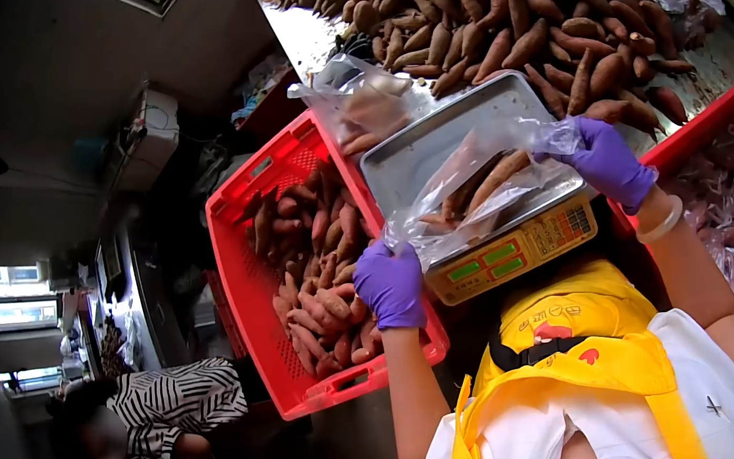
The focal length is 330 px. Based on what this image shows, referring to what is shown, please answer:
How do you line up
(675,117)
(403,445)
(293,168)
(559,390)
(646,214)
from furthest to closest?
(293,168)
(675,117)
(403,445)
(646,214)
(559,390)

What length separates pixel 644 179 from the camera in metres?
0.226

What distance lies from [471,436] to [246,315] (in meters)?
0.699

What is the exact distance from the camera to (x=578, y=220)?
18.84 inches

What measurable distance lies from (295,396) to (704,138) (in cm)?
120.6

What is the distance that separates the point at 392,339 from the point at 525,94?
18.00 inches

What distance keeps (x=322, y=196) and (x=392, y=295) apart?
0.561 metres

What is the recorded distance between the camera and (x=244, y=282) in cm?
84.1

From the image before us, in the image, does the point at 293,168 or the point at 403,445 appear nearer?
the point at 403,445

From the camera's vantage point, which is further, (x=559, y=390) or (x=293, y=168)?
(x=293, y=168)

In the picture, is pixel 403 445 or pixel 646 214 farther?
pixel 403 445

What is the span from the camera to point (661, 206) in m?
0.227

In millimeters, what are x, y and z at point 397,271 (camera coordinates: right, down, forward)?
(37, 51, 389)

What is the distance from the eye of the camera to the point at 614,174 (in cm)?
24.0

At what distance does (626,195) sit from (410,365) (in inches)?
12.17

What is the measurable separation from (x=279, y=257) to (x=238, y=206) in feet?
0.637

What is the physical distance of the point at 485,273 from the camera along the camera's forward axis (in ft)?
1.804

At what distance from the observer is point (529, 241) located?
0.508 m

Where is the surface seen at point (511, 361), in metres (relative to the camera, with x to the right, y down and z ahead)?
(0.174, 0.162, 0.345)

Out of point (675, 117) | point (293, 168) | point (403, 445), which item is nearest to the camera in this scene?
point (403, 445)

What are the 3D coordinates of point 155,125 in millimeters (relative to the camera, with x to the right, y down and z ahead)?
(-1205, -592, 1469)

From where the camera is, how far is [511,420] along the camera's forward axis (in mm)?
203

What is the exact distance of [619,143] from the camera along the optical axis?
244 mm
